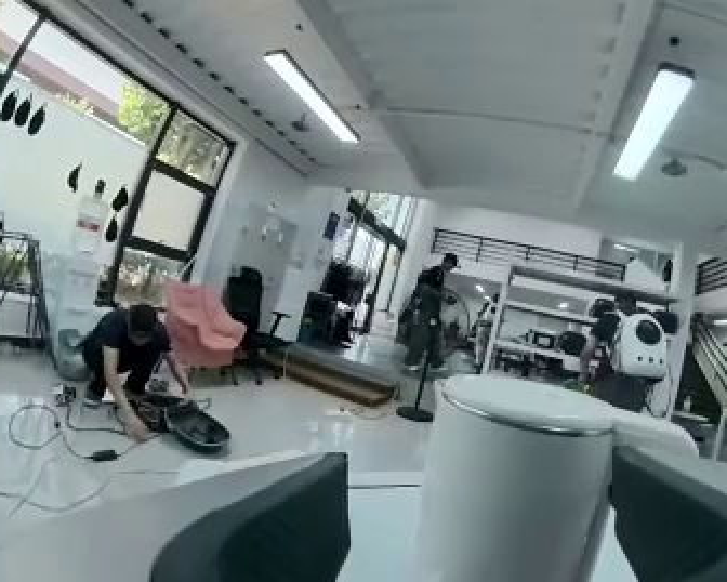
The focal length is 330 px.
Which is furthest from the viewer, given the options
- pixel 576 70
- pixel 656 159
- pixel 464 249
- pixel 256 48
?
pixel 464 249

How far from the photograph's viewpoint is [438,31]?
1811 mm

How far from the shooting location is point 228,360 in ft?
10.190

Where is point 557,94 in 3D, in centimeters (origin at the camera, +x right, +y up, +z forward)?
(127.2, 147.2, 185.7)

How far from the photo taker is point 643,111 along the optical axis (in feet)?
4.060

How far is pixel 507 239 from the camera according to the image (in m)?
4.456

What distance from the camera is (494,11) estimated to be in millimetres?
1478

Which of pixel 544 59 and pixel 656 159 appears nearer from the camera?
pixel 544 59

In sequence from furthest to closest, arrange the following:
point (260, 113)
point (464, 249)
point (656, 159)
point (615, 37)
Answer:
point (464, 249)
point (260, 113)
point (656, 159)
point (615, 37)

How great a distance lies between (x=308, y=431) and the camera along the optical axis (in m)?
2.563

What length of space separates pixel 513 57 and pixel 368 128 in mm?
1945

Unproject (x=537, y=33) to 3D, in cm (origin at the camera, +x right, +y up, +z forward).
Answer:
(89.5, 158.5, 147.1)

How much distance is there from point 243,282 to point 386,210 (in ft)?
7.967

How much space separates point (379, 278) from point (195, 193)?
9.201ft

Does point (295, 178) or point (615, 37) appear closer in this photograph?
point (615, 37)

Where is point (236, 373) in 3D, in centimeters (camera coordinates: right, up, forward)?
(-139.3, -86.1, 363.8)

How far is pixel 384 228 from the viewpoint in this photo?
16.868 ft

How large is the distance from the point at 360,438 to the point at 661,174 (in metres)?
3.579

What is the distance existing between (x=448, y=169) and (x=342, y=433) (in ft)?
10.132

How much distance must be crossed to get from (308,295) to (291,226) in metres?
1.086

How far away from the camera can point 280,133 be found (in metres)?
4.241

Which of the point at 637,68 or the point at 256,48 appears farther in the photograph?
the point at 256,48

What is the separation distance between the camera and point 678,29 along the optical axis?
896 millimetres
